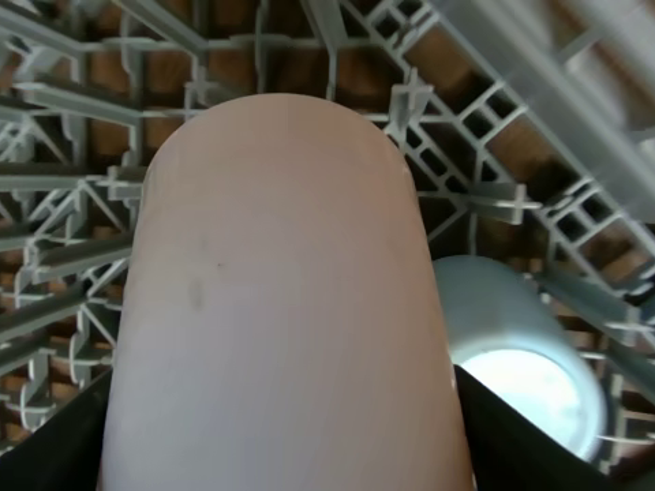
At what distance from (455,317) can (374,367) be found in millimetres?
90

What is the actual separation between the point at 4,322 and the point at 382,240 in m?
0.210

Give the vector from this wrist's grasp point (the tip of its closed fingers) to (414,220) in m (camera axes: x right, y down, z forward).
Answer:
(0.027, -0.040, 0.005)

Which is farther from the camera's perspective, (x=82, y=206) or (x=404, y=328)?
(x=82, y=206)

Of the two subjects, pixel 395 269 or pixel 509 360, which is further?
pixel 509 360

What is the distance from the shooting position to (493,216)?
0.213 m

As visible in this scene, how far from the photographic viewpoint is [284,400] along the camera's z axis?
0.066m

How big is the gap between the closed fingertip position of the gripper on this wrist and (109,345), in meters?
0.220

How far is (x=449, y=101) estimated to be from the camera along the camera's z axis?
227 mm

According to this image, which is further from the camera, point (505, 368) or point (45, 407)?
point (45, 407)

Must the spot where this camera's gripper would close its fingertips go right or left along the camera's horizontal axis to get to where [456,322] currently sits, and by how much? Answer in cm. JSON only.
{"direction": "right", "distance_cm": 5.0}

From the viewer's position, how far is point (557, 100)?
0.185 metres

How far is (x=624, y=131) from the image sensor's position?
0.559 ft

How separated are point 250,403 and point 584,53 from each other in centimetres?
16.9

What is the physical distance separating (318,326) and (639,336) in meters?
0.214

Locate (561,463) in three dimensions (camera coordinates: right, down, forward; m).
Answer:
(0.032, 0.030, 0.064)

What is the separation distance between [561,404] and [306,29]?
0.199 metres

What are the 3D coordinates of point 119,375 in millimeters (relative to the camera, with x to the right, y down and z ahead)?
(-38, 24, 77)

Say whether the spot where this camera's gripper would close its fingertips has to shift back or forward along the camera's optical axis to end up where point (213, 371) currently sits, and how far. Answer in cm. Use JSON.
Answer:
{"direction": "back", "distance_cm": 2.6}

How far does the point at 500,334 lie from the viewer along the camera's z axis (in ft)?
0.461

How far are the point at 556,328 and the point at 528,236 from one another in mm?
89

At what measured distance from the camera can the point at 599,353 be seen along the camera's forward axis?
22.6 centimetres

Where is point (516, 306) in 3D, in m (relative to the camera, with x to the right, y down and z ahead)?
(0.064, 0.021, 0.155)

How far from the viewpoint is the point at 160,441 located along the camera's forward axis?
0.217 ft

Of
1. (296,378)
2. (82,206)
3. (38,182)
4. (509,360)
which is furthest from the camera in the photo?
(82,206)

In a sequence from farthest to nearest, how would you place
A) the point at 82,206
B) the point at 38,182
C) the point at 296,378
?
the point at 82,206, the point at 38,182, the point at 296,378

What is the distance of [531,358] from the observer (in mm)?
139
